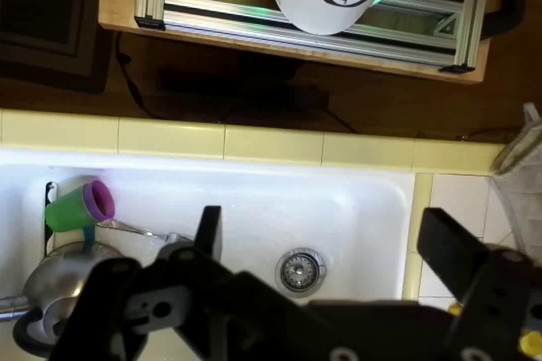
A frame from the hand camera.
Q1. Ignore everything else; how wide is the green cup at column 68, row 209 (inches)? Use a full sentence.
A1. The green cup at column 68, row 209 is roughly 2.8 in across.

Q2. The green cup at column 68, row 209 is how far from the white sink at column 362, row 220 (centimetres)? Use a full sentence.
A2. Measured in 3D, the distance from the white sink at column 362, row 220 to the green cup at column 68, row 209 is 57.1 cm.

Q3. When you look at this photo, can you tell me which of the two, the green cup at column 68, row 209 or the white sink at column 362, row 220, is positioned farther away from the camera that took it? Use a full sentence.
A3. Comparing the green cup at column 68, row 209 with the white sink at column 362, row 220, the object at greater depth is the white sink.

